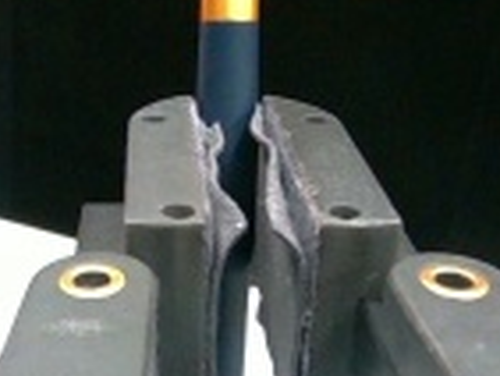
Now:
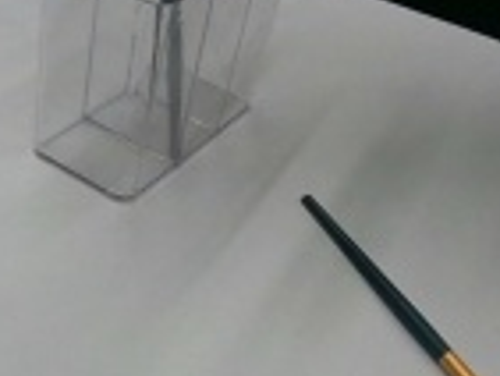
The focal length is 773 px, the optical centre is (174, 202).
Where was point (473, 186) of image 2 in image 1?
out of view
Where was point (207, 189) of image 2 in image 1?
out of view
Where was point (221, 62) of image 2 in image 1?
out of view
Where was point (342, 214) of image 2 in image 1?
out of view
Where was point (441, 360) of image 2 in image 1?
out of view
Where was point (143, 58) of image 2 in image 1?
out of view
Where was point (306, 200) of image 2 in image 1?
out of view
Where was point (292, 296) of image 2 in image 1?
out of view
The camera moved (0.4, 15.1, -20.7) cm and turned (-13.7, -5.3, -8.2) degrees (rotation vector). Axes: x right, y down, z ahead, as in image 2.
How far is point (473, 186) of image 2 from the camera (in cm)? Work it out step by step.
In image 1: out of view, so can't triangulate
Estimated depth ≈ 42.2 cm
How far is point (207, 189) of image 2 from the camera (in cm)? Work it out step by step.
In image 1: out of view, so can't triangulate
Estimated depth ≈ 38.1 cm
